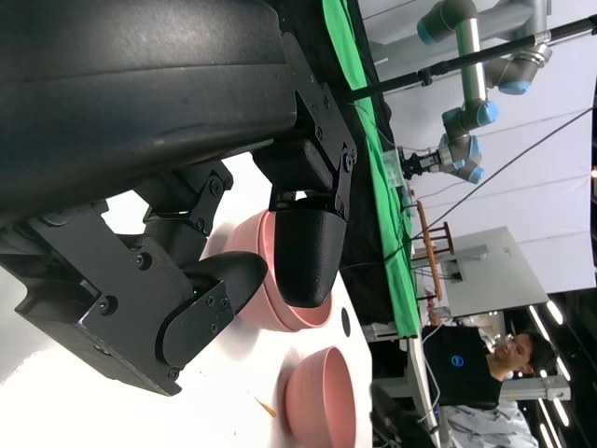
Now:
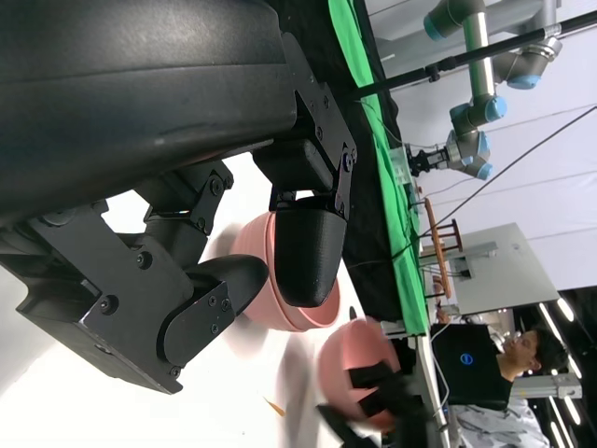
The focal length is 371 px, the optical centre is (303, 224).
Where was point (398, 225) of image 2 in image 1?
[391, 227]
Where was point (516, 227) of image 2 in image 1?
[506, 230]
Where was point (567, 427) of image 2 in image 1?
[556, 429]
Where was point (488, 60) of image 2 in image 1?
[480, 65]
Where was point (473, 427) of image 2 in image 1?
[463, 429]
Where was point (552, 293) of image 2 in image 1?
[542, 296]
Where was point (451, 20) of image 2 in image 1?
[444, 25]
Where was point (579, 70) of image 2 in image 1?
[568, 77]
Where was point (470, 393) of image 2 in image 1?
[461, 395]
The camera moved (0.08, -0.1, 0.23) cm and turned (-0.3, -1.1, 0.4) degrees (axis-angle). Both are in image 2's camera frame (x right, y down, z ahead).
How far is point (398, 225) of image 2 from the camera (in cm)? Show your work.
In image 1: (391, 227)
Lens distortion: small
Without the rotation = (391, 227) rotated by (0.3, 1.1, -0.4) degrees = (399, 224)
Disparity in x = 399 − 398 = 1 px, too small to triangulate
Depth by eye ≈ 111.3 cm
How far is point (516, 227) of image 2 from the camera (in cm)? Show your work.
In image 1: (506, 230)
Lens distortion: small
Without the rotation = (506, 230) rotated by (0.3, 1.1, -0.4) degrees = (515, 227)
Disparity in x = 515 − 516 = -1 px, too small to triangulate
Depth by eye ≈ 190.4 cm
